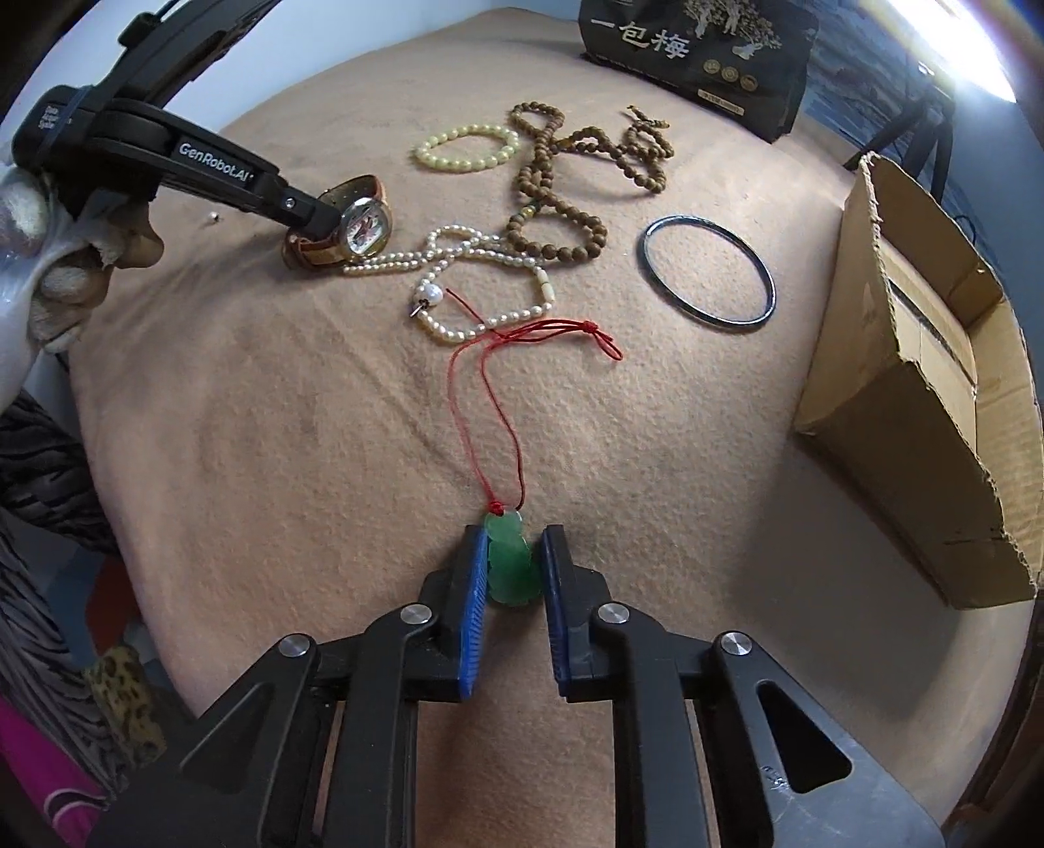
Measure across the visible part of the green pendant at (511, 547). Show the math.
True span: about 3.0 cm
Opposite edges: (509, 511), (516, 606)
Span in pixels = sqrt((516 - 509)^2 + (606 - 511)^2) = 95 px
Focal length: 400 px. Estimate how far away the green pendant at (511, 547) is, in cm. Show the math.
Distance = focal length * true span / span in pixels = 400 * 3.0 / 95 = 12.6 cm
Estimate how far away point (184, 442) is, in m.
0.137
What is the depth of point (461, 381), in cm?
14.2
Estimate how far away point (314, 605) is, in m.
0.115
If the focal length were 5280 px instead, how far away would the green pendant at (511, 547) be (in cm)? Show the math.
Distance = focal length * true span / span in pixels = 5280 * 3.0 / 95 = 166.7 cm
